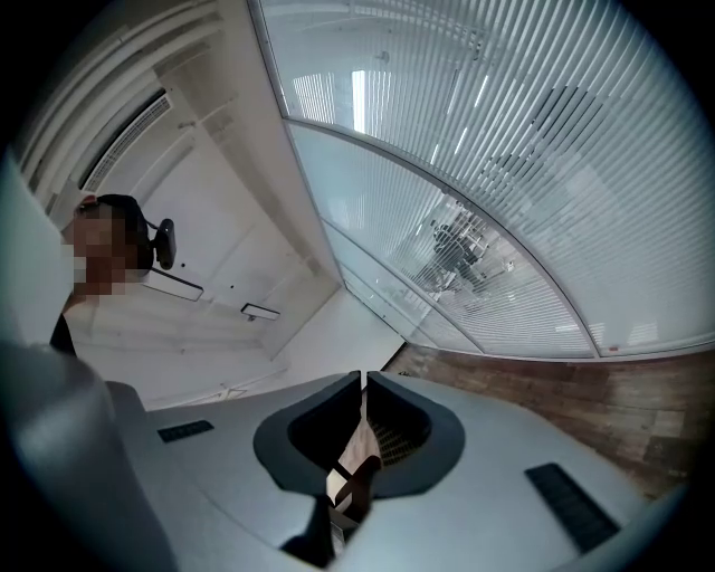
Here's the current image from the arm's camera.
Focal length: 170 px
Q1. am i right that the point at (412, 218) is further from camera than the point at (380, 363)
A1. No

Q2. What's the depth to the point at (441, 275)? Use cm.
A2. Approximately 103 centimeters

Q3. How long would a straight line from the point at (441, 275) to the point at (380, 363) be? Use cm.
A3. Approximately 364 centimeters

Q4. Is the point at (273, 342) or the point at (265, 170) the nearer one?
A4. The point at (265, 170)

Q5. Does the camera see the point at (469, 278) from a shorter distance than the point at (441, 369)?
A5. Yes

